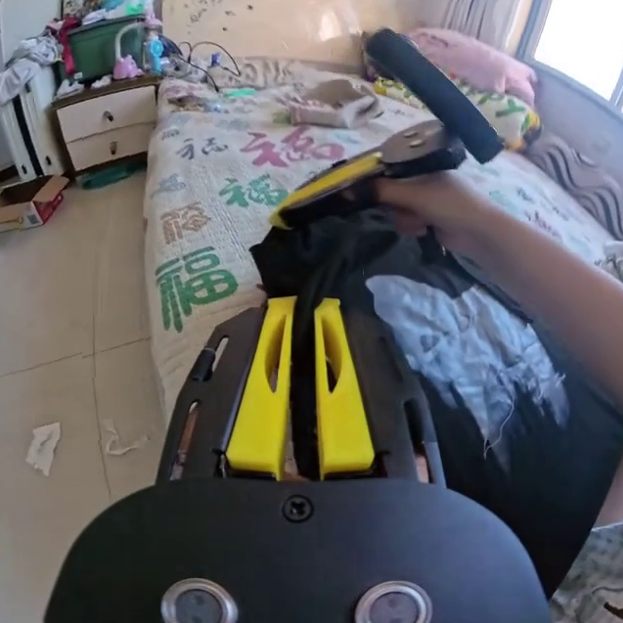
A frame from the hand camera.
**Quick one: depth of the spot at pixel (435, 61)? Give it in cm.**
117.0 centimetres

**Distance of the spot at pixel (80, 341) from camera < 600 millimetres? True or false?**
False

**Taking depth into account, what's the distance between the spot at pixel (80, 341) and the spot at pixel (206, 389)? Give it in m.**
1.001 metres

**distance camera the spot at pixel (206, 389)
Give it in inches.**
3.1 inches

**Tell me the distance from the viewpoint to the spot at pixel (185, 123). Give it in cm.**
63.1 centimetres

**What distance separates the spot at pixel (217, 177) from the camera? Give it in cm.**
47.0 centimetres

